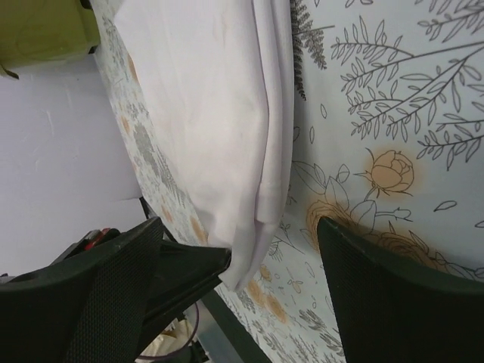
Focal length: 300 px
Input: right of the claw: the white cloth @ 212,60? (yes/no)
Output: no
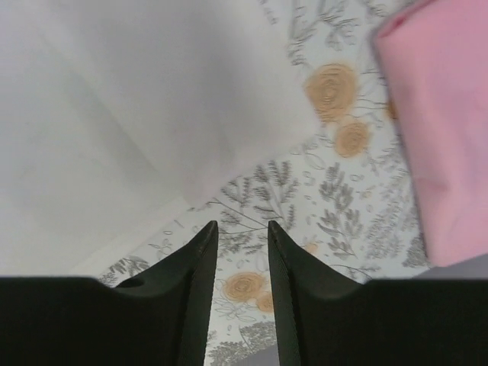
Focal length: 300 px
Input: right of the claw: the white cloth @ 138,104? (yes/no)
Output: no
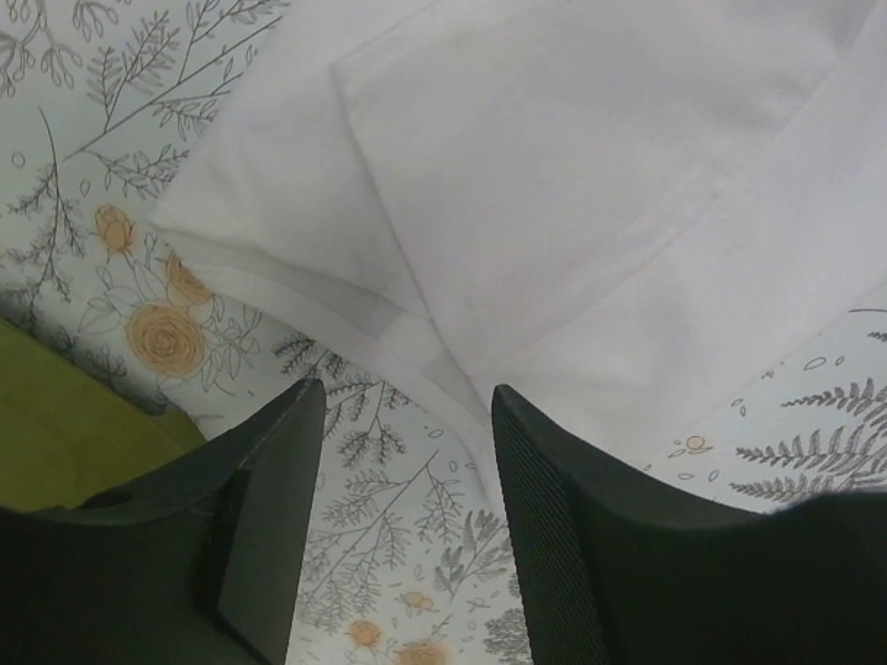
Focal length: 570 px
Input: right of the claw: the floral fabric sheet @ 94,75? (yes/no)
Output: no
